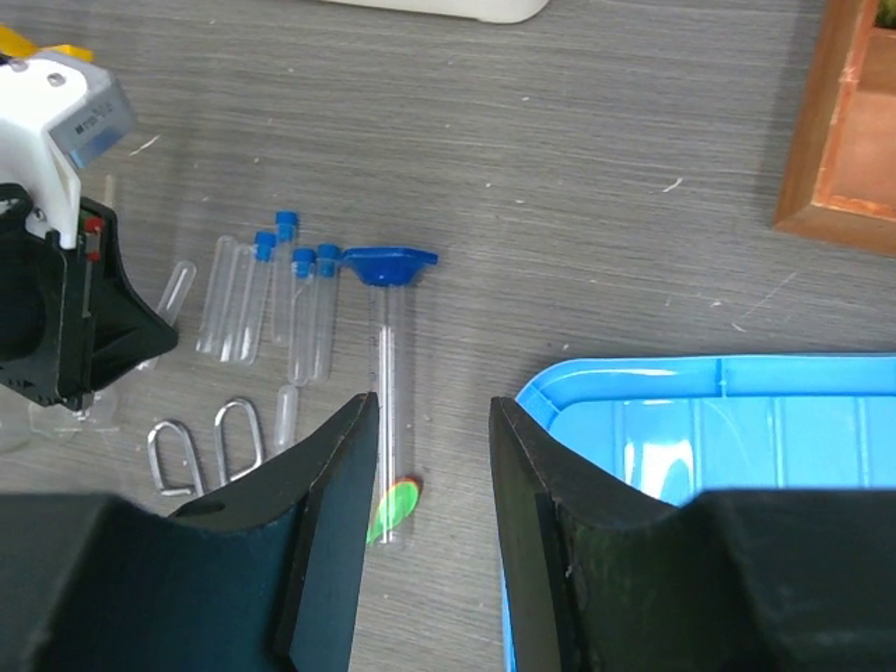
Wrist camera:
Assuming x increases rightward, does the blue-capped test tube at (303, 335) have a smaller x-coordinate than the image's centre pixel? Yes
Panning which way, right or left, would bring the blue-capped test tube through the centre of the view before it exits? Left
